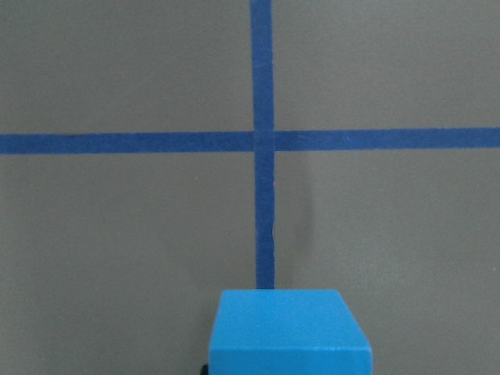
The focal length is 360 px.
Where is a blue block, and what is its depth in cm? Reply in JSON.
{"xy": [273, 331], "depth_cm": 12.4}
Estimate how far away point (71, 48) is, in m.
0.173
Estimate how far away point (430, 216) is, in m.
0.185
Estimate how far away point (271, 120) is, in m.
0.178
